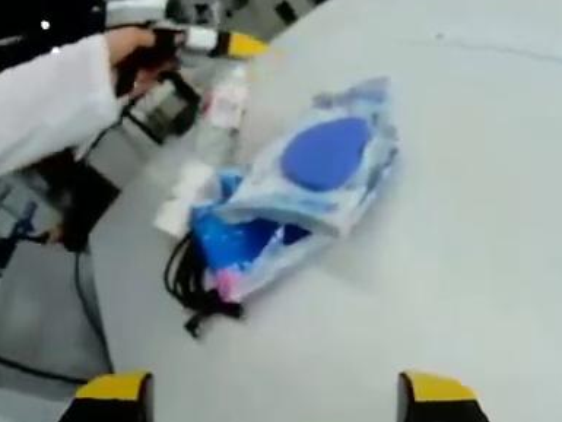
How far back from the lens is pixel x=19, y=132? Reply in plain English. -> The z-distance from the camera to pixel x=19, y=132 is 20.3 cm.
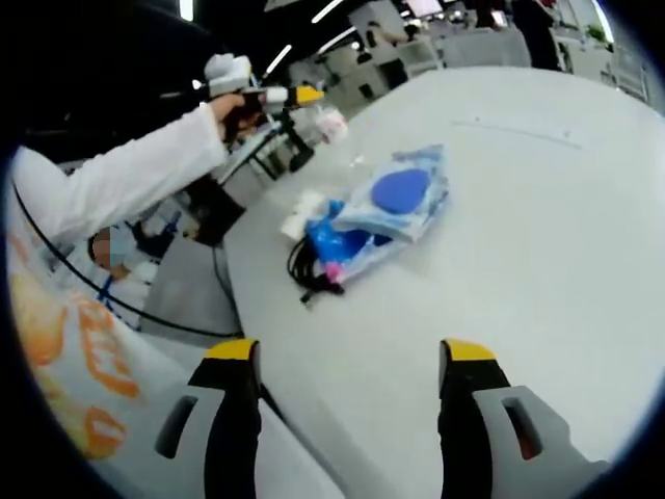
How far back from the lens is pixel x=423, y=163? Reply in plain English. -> The z-distance from the camera to pixel x=423, y=163 is 32.3 cm.
